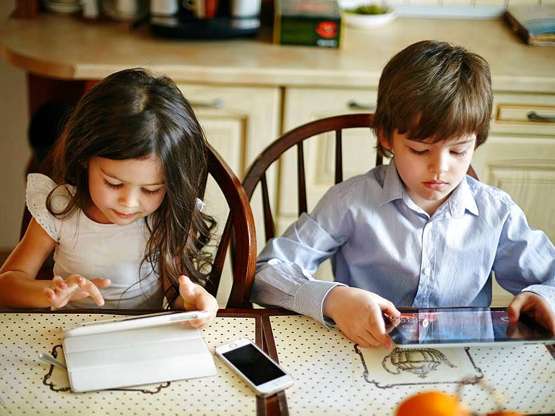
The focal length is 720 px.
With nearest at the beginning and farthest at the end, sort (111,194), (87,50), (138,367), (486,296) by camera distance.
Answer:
(138,367), (111,194), (486,296), (87,50)

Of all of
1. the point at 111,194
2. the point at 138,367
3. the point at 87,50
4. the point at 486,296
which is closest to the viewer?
the point at 138,367

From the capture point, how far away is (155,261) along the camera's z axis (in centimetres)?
141

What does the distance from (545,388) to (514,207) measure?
44 centimetres

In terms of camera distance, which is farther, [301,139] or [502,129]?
[502,129]

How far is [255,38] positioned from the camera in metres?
2.36

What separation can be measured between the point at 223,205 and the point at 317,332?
3.33 feet

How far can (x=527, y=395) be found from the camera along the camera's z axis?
1.04 meters

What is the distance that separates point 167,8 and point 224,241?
3.60ft

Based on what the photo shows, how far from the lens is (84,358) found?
1041 millimetres

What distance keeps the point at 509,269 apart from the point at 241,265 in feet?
1.74

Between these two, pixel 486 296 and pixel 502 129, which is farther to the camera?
pixel 502 129

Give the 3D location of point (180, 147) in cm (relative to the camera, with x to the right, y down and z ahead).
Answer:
(-17, -10, 125)

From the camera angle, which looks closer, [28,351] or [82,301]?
[28,351]

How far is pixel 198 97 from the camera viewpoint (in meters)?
2.13

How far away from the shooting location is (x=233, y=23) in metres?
2.29

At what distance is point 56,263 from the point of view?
144cm

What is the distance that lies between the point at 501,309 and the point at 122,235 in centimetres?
71

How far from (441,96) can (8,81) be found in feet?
6.08

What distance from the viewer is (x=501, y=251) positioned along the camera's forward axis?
1427mm

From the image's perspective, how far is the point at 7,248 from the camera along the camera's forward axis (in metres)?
2.88

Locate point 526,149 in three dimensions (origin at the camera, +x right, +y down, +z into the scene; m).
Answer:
(0.77, -0.18, 2.25)

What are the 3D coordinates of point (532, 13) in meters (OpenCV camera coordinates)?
(0.88, -0.67, 2.50)
